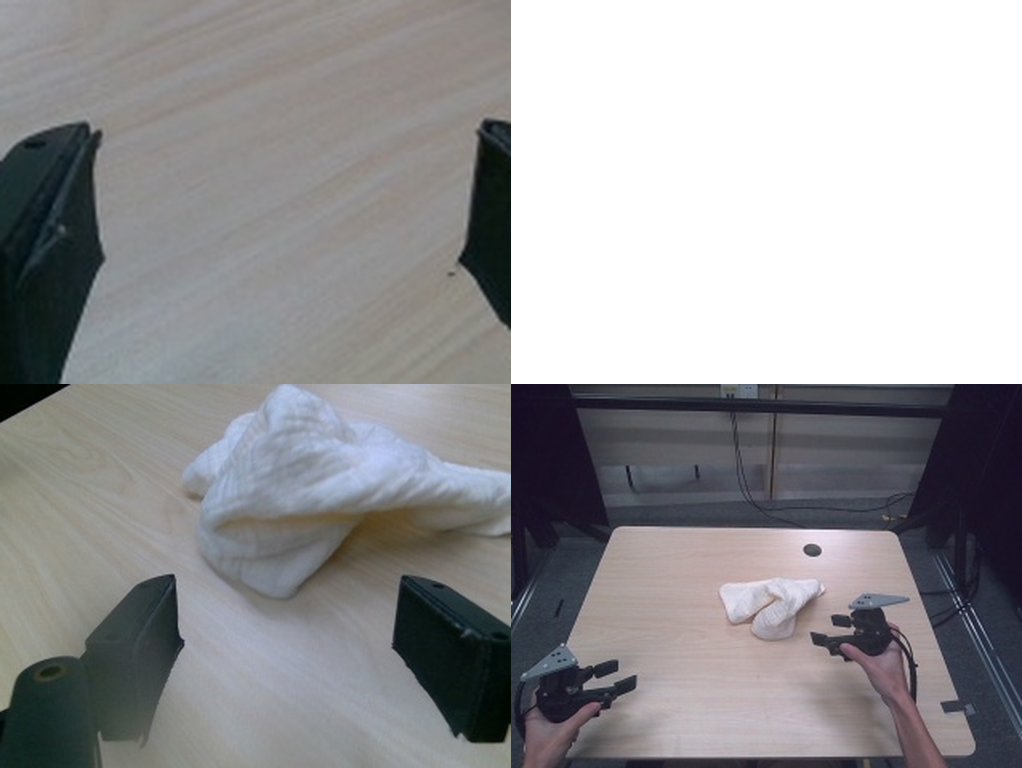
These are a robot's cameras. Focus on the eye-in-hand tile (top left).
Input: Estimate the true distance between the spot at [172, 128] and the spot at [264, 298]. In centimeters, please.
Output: 6.3 cm
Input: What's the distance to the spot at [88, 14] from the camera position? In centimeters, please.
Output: 23.2 cm
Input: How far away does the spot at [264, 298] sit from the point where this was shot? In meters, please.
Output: 0.190 m
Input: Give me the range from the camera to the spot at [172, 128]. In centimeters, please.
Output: 21.4 cm
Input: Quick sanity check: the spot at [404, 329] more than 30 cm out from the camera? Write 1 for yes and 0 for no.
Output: 0
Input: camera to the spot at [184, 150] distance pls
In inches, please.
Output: 8.3 in
